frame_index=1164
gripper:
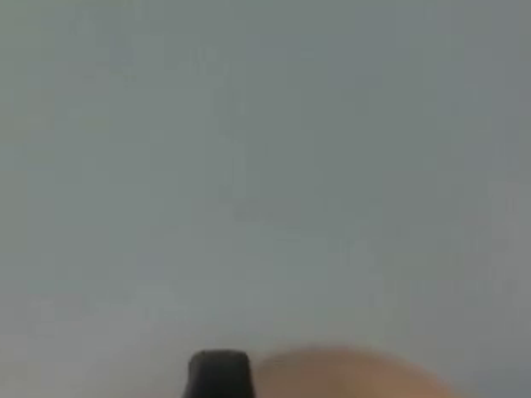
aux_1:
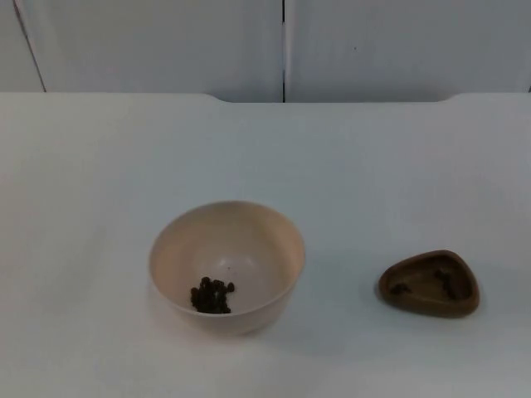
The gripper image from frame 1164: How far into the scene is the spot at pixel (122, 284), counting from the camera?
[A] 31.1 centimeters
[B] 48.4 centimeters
[B] 48.4 centimeters
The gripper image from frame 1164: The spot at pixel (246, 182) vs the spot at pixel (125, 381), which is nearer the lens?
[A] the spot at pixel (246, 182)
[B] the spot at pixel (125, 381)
[B] the spot at pixel (125, 381)
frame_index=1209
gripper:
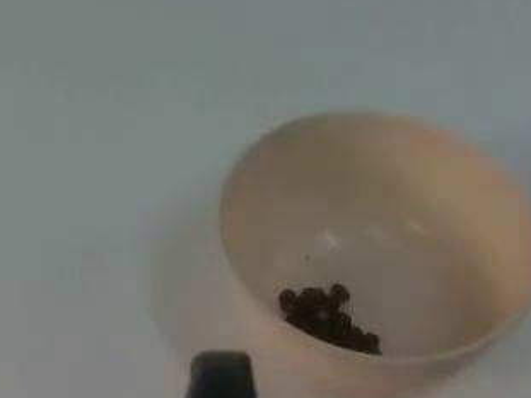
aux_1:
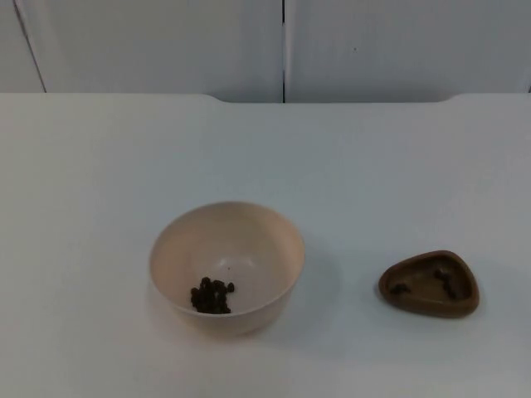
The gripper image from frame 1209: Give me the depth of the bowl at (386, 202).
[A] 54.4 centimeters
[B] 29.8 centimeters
[A] 54.4 centimeters
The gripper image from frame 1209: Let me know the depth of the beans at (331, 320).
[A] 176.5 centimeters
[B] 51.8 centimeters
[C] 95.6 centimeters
[B] 51.8 centimeters
